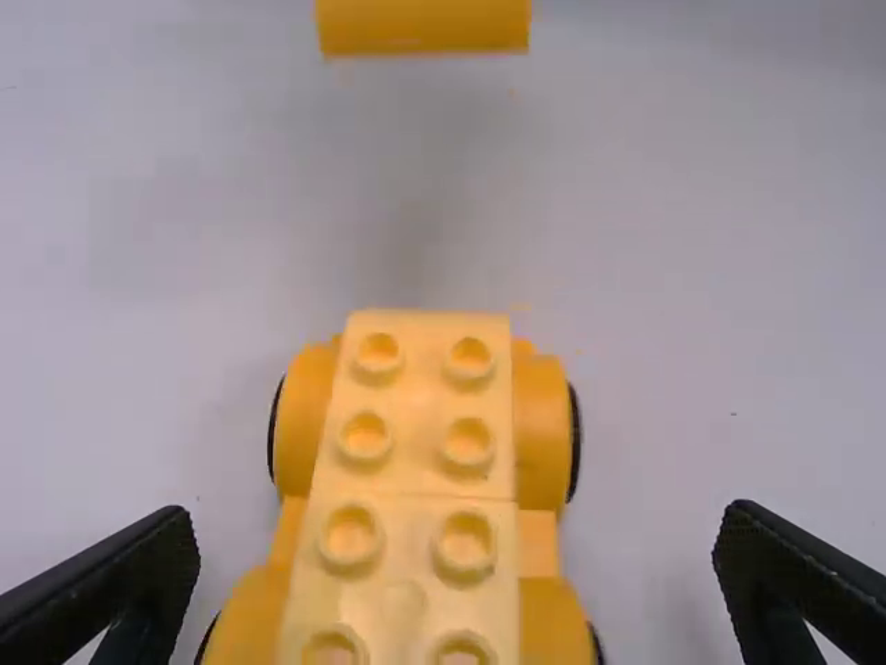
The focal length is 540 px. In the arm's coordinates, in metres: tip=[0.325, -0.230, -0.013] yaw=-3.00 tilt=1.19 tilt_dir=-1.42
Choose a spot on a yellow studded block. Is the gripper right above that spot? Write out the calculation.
Yellow studded block: at (404, 581)
Where the gripper would land: (457, 534)
Offset right in the image ≈ -0.007 m
Offset up in the image ≈ -0.012 m
Image right, in the arm's axes = (cos(yaw), sin(yaw)) = (cos(-3.00), sin(-3.00)) = (-0.990, -0.141)
Image up, in the arm's axes = (-sin(yaw), cos(yaw)) = (0.141, -0.990)
Move = offset right · image right + offset up · image up = -0.007 · (-0.990, -0.141) + (-0.012) · (0.141, -0.990) = (0.005, 0.013) m
Target = tip + move = (0.325, -0.230) + (0.005, 0.013) = (0.330, -0.217) m
Length of the move = √(0.005² + 0.013²) = 0.014 m
Lined up (within 0.02 m)? 0.014 < 0.02, so yes
